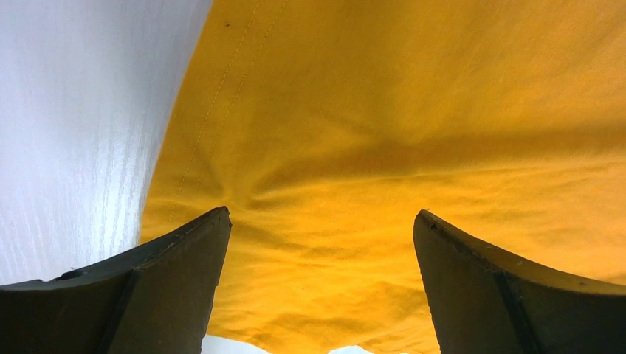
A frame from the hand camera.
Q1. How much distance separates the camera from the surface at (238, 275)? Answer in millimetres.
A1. 204mm

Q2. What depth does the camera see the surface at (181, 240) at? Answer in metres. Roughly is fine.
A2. 0.10m

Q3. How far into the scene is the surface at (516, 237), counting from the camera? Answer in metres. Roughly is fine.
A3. 0.20m

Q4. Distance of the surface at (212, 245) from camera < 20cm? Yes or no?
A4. Yes

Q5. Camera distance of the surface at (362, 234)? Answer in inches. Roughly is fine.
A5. 7in

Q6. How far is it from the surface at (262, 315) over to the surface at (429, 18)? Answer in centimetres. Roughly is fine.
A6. 22cm

